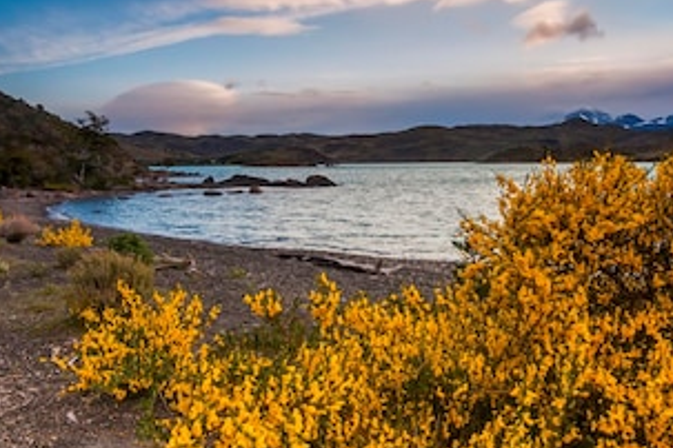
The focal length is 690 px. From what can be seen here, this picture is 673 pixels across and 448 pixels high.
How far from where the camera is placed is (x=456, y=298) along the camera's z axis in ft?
20.3

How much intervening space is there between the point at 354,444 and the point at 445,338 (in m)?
1.23

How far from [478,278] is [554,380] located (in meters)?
1.62

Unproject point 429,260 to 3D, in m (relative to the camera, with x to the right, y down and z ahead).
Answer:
(3.56, 1.32, 25.83)

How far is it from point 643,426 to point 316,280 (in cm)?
1445

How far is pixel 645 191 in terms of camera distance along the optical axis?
18.5 feet

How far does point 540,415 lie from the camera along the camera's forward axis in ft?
16.0

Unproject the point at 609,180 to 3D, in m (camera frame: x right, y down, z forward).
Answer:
(2.30, -0.36, 5.62)

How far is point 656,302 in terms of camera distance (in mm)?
5374

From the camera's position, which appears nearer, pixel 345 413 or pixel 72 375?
pixel 345 413

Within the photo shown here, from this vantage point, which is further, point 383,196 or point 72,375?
point 383,196

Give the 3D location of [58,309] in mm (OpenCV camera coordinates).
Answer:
(-4655, 1398, 12593)

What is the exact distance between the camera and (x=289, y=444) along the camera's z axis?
14.6 feet

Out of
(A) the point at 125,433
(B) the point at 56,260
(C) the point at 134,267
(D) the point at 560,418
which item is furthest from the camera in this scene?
(B) the point at 56,260

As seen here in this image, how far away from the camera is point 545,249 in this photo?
5.54m

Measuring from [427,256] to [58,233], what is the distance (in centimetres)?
1345

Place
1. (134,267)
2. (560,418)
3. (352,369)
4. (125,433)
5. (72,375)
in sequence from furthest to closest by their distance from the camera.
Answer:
(134,267)
(72,375)
(125,433)
(352,369)
(560,418)

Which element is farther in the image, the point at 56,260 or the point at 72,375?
the point at 56,260

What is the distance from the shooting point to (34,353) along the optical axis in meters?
10.3

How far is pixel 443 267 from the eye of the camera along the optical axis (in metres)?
23.4

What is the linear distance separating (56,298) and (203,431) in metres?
10.0

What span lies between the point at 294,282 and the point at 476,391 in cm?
1380

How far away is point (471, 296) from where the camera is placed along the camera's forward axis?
6443mm
